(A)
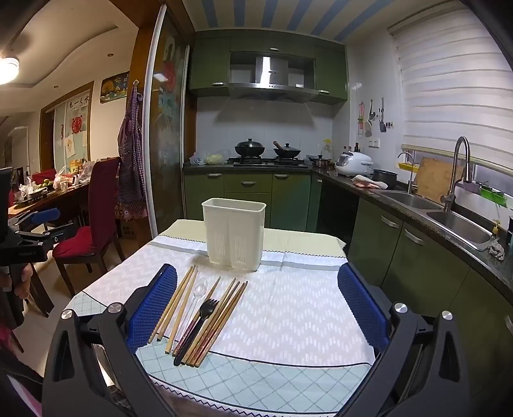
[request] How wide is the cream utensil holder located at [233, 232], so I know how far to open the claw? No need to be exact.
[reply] ~14cm
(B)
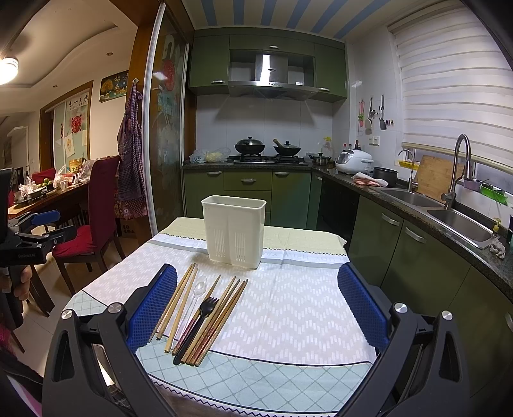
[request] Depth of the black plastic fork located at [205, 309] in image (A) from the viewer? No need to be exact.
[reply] ~33cm
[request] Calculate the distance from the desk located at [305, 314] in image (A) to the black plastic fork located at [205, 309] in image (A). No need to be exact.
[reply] ~19cm
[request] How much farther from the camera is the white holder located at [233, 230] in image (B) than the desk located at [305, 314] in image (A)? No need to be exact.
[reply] 11cm
